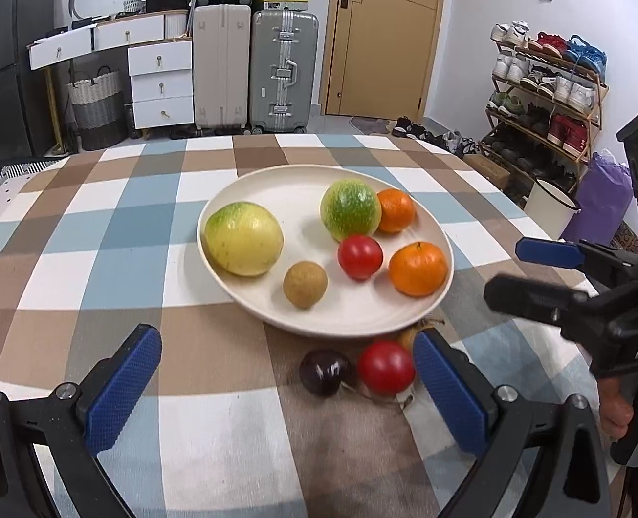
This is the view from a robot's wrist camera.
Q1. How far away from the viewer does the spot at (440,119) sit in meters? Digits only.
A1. 2.133

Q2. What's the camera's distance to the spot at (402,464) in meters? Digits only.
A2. 0.127

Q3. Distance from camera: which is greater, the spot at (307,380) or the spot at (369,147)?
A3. spot at (369,147)

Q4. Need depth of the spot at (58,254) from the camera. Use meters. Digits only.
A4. 0.187

